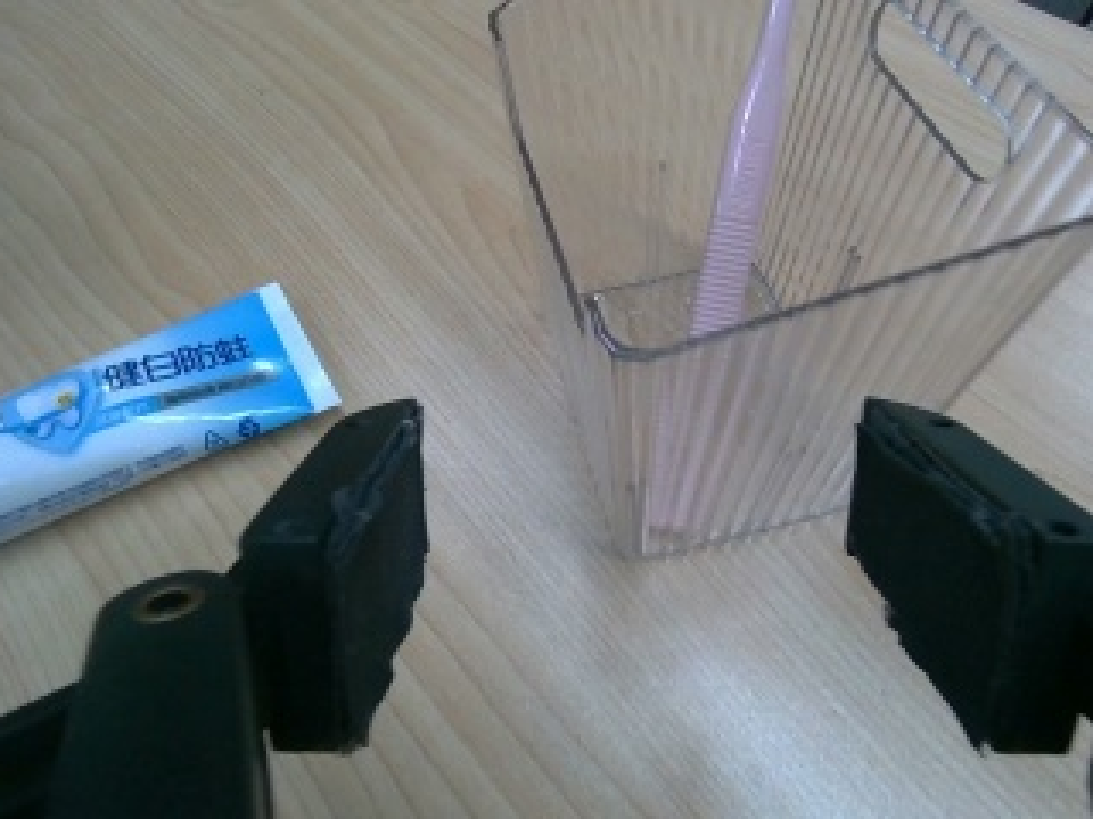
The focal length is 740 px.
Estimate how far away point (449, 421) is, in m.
0.237
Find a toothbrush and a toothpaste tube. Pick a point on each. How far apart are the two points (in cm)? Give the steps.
Toothbrush: pixel (766, 73), depth ≈ 17.6 cm
Toothpaste tube: pixel (213, 383), depth ≈ 23.1 cm
Difference in the image plane ≈ 17.5 cm
Depth difference = 23.1 - 17.6 = 5.5 cm
Distance = √(difference in the image plane² + depth difference²) = √(17.5² + 5.5²) = 18.3 cm
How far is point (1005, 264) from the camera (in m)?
0.119
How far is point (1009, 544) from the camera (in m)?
0.070
